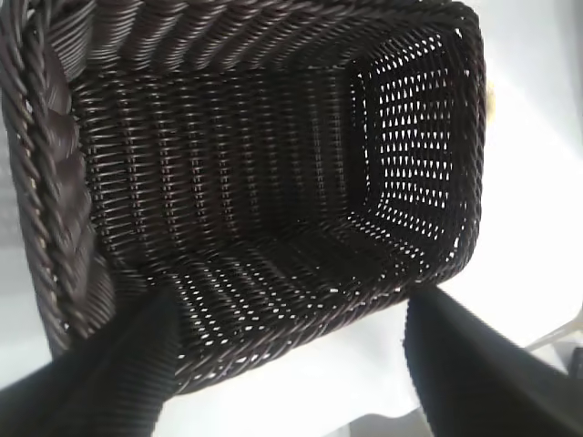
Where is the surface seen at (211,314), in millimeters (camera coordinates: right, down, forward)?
(-47, 60, 259)

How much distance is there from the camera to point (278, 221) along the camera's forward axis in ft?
1.133

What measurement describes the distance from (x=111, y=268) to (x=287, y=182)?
0.134m

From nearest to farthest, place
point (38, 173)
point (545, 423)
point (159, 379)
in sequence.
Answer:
point (545, 423)
point (159, 379)
point (38, 173)

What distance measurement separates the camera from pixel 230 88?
1.035ft

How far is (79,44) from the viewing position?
216 mm

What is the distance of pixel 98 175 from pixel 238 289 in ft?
0.346

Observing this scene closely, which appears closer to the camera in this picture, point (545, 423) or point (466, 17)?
point (545, 423)

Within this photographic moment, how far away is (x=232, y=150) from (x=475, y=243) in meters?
0.185

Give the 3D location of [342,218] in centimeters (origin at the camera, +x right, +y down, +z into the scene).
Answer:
(3.7, 1.0, 37.7)

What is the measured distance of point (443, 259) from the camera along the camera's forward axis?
33.4 centimetres

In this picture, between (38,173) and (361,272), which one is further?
(361,272)

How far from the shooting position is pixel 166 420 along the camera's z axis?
35.2 centimetres

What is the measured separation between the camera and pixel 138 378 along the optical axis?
82 mm

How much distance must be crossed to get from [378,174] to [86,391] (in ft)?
1.090

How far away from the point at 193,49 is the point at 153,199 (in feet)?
0.308

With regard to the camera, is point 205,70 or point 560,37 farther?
point 560,37

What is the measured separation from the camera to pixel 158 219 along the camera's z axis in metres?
0.296

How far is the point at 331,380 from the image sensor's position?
447mm

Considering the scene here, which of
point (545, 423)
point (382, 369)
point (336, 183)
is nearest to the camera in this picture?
point (545, 423)

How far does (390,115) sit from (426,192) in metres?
0.066

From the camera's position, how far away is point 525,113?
0.595 m

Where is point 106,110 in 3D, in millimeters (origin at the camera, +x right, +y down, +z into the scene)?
(-112, -55, 275)
